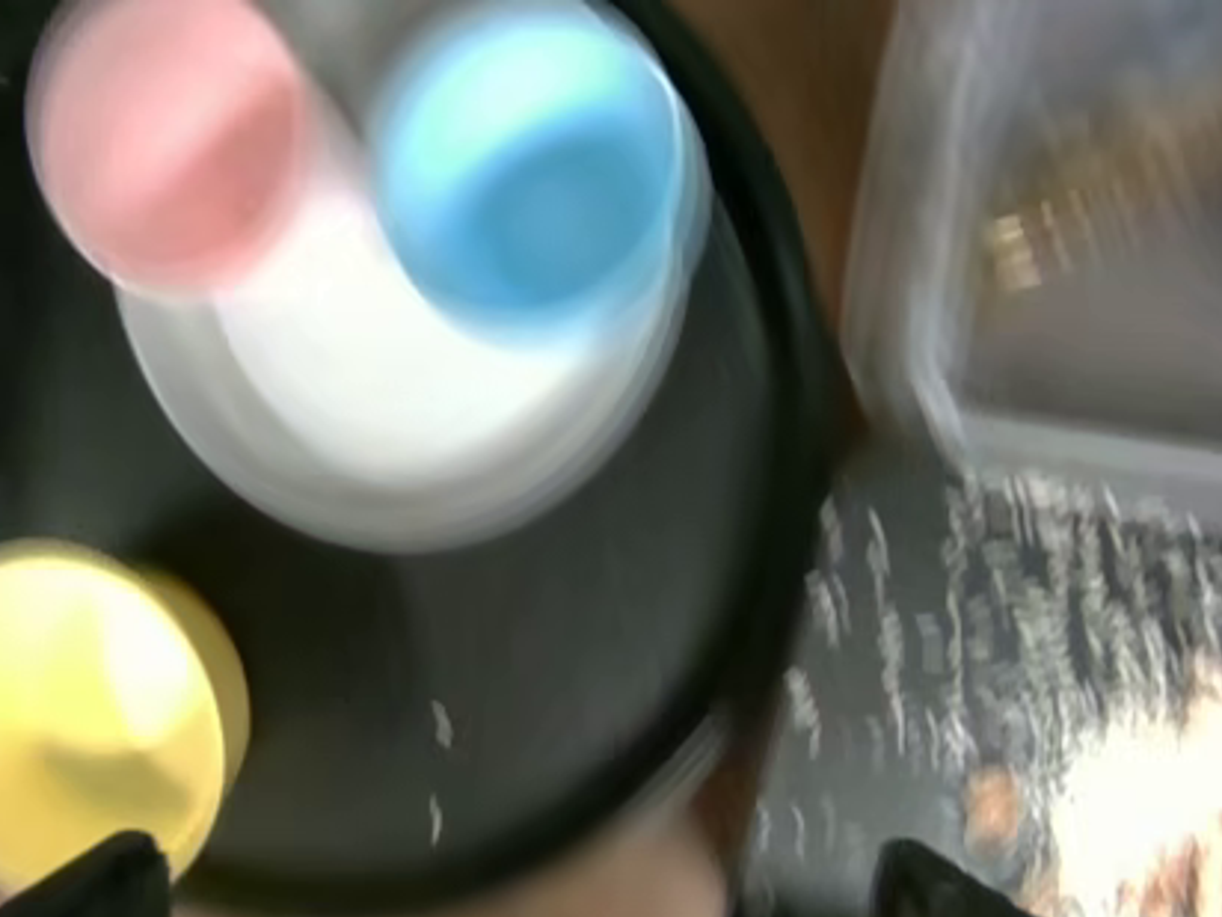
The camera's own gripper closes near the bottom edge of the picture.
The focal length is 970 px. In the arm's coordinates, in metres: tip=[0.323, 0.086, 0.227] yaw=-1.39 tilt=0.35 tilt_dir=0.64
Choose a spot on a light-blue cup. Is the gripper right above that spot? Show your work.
Light-blue cup: at (541, 182)
Where the gripper would land: (624, 557)
Gap right in the picture: about -0.019 m
Gap up in the picture: about 0.107 m
Picture right, in the arm's axes = (cos(yaw), sin(yaw)) = (cos(-1.39), sin(-1.39)) = (0.180, -0.984)
Picture up, in the arm's axes = (-sin(yaw), cos(yaw)) = (0.984, 0.180)
Move = gap right * picture right + gap up * picture up = -0.019 * (0.180, -0.984) + 0.107 * (0.984, 0.180) = (0.102, 0.038) m
Target = tip + move = (0.323, 0.086) + (0.102, 0.038) = (0.425, 0.124) m
Distance to move = sqrt(0.102^2 + 0.038^2) = 0.109 m
Lined up (within 0.02 m)? 0.109 >= 0.02, so no
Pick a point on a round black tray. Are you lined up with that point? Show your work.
Round black tray: at (502, 684)
Where the gripper would land: (624, 557)
Gap right in the picture: about -0.041 m
Gap up in the picture: about -0.046 m
Picture right, in the arm's axes = (cos(yaw), sin(yaw)) = (cos(-1.39), sin(-1.39)) = (0.180, -0.984)
Picture up, in the arm's axes = (-sin(yaw), cos(yaw)) = (0.984, 0.180)
Move = gap right * picture right + gap up * picture up = -0.041 * (0.180, -0.984) + (-0.046) * (0.984, 0.180) = (-0.053, 0.032) m
Target = tip + move = (0.323, 0.086) + (-0.053, 0.032) = (0.270, 0.118) m
Distance to move = sqrt((-0.053)^2 + 0.032^2) = 0.062 m
Lined up (within 0.02 m)? 0.062 >= 0.02, so no
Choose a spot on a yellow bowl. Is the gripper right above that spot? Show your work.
Yellow bowl: at (75, 692)
Where the gripper would land: (624, 557)
Gap right in the picture: about -0.206 m
Gap up in the picture: about -0.058 m
Picture right, in the arm's axes = (cos(yaw), sin(yaw)) = (cos(-1.39), sin(-1.39)) = (0.180, -0.984)
Picture up, in the arm's axes = (-sin(yaw), cos(yaw)) = (0.984, 0.180)
Move = gap right * picture right + gap up * picture up = -0.206 * (0.180, -0.984) + (-0.058) * (0.984, 0.180) = (-0.094, 0.192) m
Target = tip + move = (0.323, 0.086) + (-0.094, 0.192) = (0.229, 0.278) m
Distance to move = sqrt((-0.094)^2 + 0.192^2) = 0.214 m
Lined up (within 0.02 m)? 0.214 >= 0.02, so no
